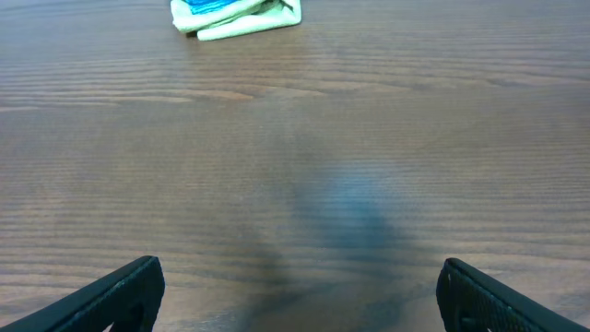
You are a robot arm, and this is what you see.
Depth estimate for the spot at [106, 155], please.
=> 0.265 m
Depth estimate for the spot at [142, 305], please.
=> 0.086 m
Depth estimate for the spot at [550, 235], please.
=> 0.211 m
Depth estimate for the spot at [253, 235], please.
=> 0.218 m
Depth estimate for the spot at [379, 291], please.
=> 0.193 m
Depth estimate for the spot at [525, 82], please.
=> 0.305 m
